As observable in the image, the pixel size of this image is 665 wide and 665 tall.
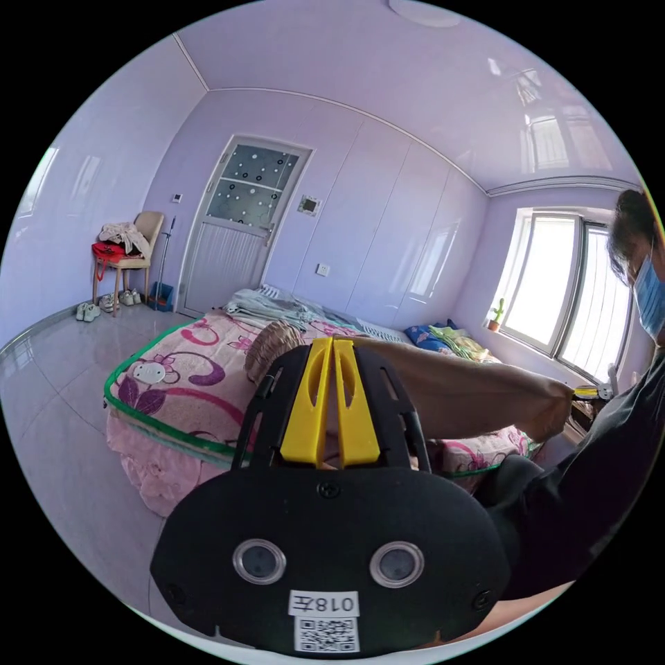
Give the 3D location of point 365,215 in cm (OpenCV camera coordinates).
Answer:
(46.7, -185.7, 258.1)

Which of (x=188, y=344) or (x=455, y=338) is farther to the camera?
(x=455, y=338)

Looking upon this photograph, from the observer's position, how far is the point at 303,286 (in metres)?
2.824

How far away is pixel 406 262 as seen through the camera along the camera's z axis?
2.933 metres

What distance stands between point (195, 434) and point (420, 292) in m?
3.474

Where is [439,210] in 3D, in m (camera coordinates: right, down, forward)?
(1.830, -2.227, 2.668)

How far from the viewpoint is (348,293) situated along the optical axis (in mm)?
2962

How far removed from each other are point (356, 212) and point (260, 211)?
4.675 feet

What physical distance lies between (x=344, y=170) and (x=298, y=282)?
6.195 feet

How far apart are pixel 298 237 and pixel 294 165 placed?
1.186m

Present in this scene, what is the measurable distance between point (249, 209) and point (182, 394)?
2.900 meters

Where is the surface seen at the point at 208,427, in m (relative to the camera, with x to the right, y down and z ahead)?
(-0.335, 0.235, 0.421)

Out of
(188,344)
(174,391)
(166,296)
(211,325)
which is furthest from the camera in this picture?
(166,296)

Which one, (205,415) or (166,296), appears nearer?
(205,415)

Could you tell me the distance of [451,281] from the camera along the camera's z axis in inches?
124.47

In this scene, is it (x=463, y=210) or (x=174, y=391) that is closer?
(x=174, y=391)

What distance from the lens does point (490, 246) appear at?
105.07 inches

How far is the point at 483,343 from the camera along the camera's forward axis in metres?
2.563

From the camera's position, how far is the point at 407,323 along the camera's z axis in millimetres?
3288

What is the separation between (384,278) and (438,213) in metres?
1.602

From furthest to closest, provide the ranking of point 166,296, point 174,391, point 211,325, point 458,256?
point 458,256 > point 166,296 > point 211,325 > point 174,391

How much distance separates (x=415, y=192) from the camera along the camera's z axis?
252.2 cm

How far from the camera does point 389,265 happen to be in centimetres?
291.1
